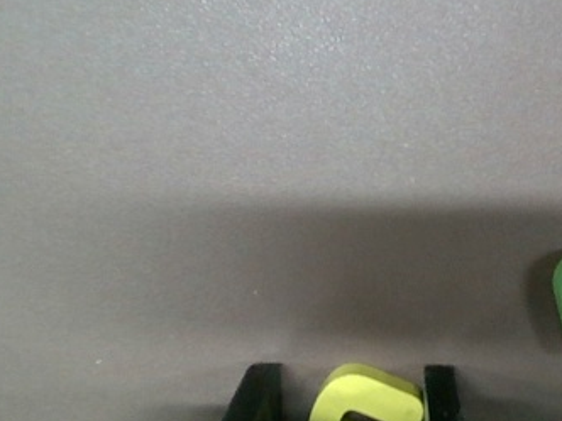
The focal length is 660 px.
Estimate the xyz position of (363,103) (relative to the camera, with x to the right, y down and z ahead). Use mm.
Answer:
(19, -25, 150)

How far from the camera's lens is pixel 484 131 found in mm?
146

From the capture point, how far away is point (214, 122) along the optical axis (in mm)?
156

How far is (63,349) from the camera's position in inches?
6.66

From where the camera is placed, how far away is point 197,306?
0.16 metres

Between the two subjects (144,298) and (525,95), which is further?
(144,298)

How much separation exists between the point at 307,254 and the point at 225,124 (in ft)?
0.12

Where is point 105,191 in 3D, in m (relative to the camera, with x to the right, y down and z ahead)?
(-0.040, -0.005, 0.162)

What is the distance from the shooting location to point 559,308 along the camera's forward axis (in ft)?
0.47

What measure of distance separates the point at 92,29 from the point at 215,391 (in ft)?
0.29

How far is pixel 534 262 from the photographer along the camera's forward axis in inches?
5.82

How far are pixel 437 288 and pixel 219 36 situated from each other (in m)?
0.08

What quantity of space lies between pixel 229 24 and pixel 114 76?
0.03 metres

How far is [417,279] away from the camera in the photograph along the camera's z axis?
6.02 inches

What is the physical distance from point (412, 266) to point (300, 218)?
0.03 meters

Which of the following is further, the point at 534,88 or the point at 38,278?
the point at 38,278

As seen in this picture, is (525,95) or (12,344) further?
(12,344)

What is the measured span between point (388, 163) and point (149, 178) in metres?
0.06

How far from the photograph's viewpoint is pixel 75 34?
0.16m

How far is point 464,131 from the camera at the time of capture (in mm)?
147

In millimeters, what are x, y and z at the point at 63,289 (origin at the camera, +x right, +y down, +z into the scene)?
(-50, 18, 167)
